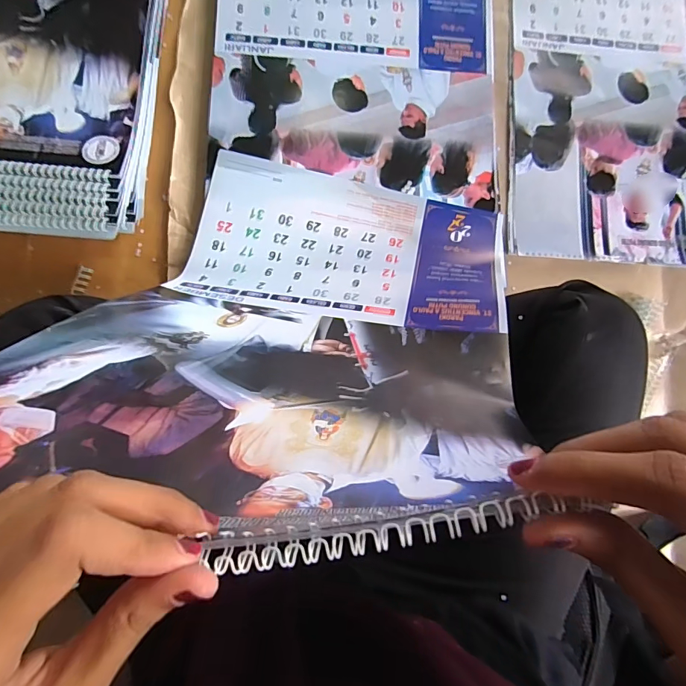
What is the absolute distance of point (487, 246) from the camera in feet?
1.701

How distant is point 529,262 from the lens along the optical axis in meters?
0.556

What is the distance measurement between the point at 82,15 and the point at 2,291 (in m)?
0.352

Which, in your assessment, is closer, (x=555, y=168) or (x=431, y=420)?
(x=431, y=420)

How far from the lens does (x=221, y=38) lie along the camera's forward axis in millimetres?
565

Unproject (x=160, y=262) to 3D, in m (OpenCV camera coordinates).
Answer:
(-0.226, -0.102, 0.543)

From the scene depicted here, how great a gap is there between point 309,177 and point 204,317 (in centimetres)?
24.3

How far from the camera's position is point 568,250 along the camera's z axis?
550 mm

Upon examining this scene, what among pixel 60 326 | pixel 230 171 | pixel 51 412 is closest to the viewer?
pixel 51 412

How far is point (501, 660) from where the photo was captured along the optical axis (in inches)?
11.62

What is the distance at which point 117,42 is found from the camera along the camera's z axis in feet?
1.728

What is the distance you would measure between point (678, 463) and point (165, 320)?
0.391 meters

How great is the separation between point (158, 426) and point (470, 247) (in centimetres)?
40.8

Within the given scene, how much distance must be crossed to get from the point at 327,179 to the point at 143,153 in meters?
0.229

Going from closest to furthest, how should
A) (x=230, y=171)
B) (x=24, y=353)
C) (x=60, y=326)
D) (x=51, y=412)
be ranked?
(x=51, y=412) < (x=24, y=353) < (x=60, y=326) < (x=230, y=171)

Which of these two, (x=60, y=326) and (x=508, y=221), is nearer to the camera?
(x=60, y=326)

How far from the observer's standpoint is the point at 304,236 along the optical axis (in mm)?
534

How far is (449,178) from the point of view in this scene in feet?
1.804

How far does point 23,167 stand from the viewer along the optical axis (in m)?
0.493

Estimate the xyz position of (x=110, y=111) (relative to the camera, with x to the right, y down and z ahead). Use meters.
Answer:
(-0.275, -0.278, 0.520)

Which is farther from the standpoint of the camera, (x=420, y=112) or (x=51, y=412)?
(x=420, y=112)

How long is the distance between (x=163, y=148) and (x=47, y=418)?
1.370 ft

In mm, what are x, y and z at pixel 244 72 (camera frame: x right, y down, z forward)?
(-127, -359, 562)
